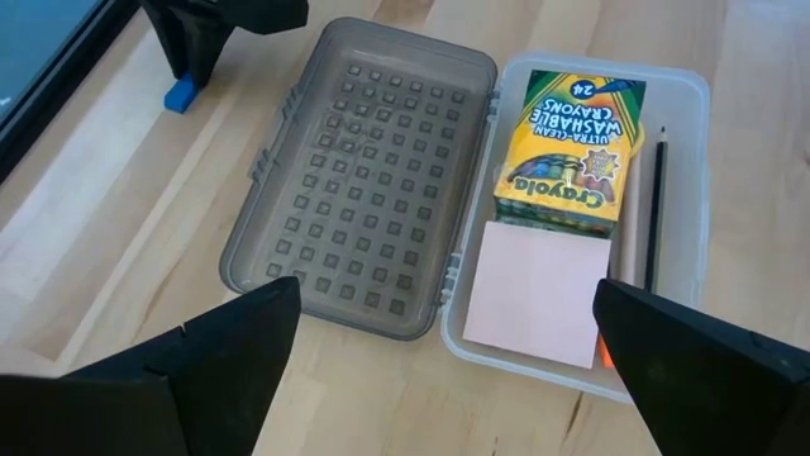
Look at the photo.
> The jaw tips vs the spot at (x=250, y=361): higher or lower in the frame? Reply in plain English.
In the frame, the jaw tips appear higher than the spot at (x=250, y=361).
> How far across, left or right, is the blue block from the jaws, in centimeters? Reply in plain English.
I'd say 21.0 cm left.
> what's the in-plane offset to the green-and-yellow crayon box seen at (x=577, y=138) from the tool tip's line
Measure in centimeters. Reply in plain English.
Shift it 9.3 cm right and 2.3 cm up.
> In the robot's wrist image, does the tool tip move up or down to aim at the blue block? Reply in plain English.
Up.
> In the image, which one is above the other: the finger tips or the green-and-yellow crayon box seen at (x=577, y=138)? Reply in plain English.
In the image, the green-and-yellow crayon box seen at (x=577, y=138) is above the finger tips.
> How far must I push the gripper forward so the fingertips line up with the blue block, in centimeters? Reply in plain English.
I'd say 27.3 cm.
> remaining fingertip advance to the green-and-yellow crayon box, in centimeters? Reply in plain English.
Roughly 16.0 cm.
